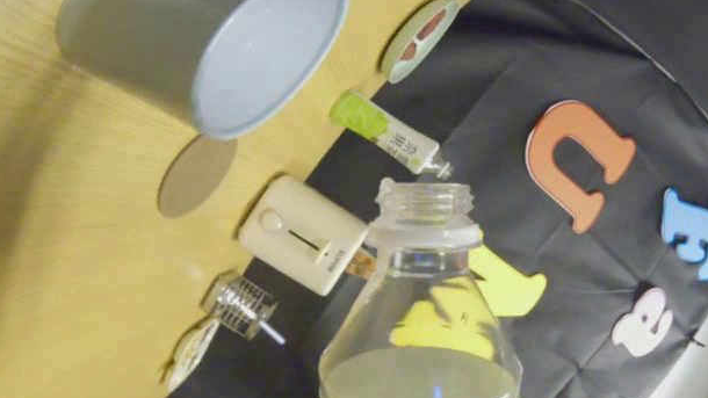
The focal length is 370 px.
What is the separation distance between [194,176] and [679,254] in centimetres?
123.2

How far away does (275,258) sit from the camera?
20.79 inches

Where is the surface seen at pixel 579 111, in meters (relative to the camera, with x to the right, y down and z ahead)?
(0.527, -0.267, 0.768)

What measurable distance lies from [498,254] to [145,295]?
28.27 inches

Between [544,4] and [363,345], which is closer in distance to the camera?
[363,345]

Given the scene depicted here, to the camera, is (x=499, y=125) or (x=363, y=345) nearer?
(x=363, y=345)

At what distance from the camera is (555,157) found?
784 millimetres

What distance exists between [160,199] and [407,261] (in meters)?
0.310

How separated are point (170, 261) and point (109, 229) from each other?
0.159 metres

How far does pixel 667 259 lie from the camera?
0.801 m

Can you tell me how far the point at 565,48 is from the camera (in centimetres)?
75.4

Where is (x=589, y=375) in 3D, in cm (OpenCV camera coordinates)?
(68.5, 58.8, 82.7)

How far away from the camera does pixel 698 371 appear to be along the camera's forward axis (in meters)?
0.830

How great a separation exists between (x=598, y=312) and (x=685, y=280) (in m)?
0.384

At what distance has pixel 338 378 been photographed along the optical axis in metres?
0.099

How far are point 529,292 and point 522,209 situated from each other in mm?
243

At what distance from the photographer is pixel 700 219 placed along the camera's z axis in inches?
30.98

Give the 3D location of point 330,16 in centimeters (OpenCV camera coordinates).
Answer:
(-1.3, -8.3, 13.0)

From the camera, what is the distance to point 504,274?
0.810 meters

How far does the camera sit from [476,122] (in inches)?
30.54

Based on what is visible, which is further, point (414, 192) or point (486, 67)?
point (486, 67)
